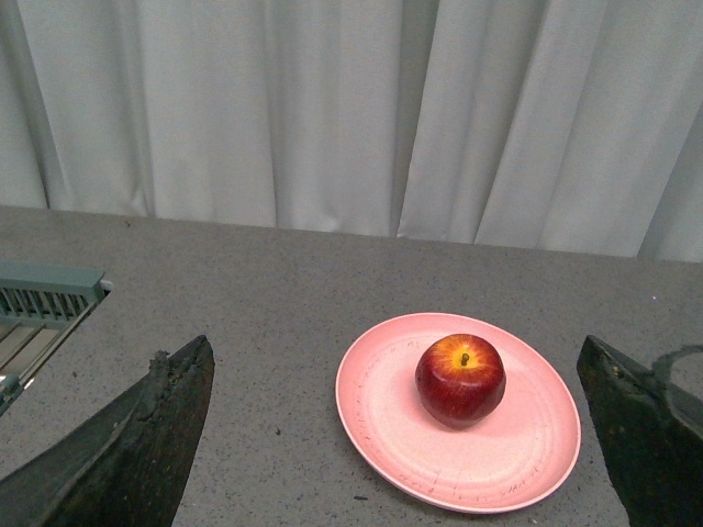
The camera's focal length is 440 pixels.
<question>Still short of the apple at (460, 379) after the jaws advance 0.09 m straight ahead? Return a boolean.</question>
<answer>true</answer>
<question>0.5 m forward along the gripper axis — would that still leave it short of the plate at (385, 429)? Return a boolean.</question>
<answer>false</answer>
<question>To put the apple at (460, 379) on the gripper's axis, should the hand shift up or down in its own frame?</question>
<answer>down</answer>
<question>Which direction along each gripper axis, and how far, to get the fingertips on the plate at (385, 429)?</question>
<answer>right by 0.022 m / down by 0.264 m / forward by 0.198 m</answer>
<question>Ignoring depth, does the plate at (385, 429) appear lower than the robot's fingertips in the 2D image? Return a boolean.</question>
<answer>true</answer>
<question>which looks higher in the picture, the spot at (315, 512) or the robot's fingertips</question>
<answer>the robot's fingertips</answer>
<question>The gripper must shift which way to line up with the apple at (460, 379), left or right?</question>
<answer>right</answer>
